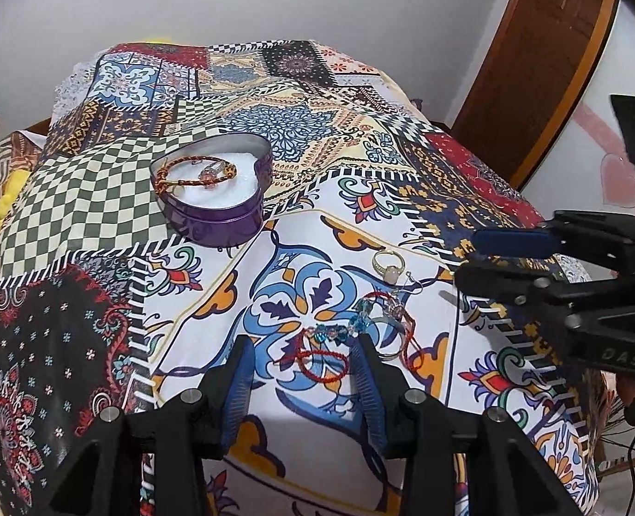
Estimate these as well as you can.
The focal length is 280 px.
The purple heart tin @ (217, 205) is how far from the camera (millimeters)? Answer in a sentence.

I'd estimate 173 millimeters.

The patterned bed @ (397, 126) is how far from the camera (millimeters)? Answer in a sentence.

That's 310 millimeters.

Out of the point at (389, 431) and the point at (478, 76), which is closer in? Answer in a sentence.

It looks like the point at (389, 431) is nearer.

Is the separation between the point at (378, 228) and the camera under 120 millimeters? Answer yes or no.

no

